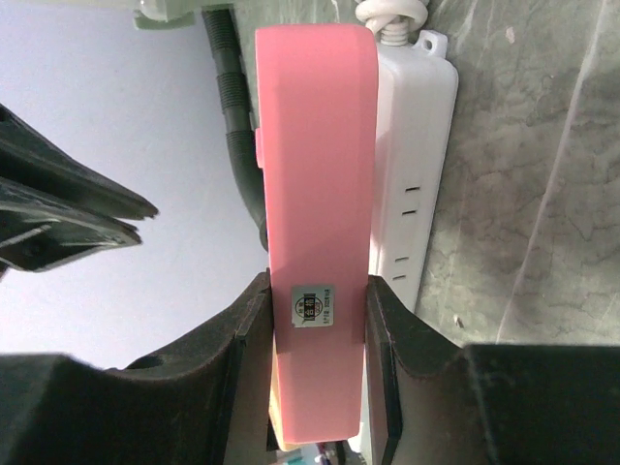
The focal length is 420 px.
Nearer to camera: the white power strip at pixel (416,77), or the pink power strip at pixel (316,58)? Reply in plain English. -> Closer: the pink power strip
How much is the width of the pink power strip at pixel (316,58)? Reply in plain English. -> That'd be about 1.1 inches.
